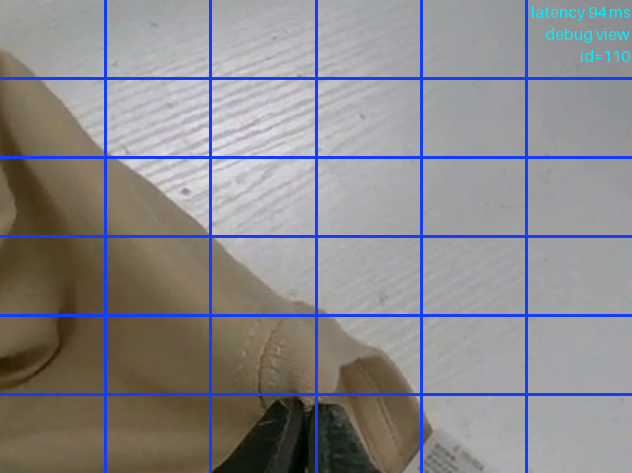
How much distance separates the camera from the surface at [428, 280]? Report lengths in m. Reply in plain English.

The surface at [428, 280] is at a depth of 0.291 m.

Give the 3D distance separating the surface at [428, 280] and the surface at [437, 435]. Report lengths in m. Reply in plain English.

From the surface at [428, 280] to the surface at [437, 435] it is 0.061 m.

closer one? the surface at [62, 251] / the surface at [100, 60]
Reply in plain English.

Looking at the surface at [62, 251] and the surface at [100, 60], what sits nearer the lens is the surface at [62, 251].

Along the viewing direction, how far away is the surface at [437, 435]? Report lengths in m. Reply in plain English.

Measured from the camera, the surface at [437, 435] is 0.262 m away.

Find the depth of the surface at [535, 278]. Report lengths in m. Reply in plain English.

From the viewpoint of this photo, the surface at [535, 278] is 0.303 m away.

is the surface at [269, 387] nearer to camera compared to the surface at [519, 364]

Yes

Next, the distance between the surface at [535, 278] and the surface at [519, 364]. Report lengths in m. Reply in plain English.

The distance separating the surface at [535, 278] and the surface at [519, 364] is roughly 0.036 m.

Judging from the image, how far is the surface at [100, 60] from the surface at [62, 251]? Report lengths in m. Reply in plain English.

The segment joining the surface at [100, 60] and the surface at [62, 251] has a length of 0.092 m.

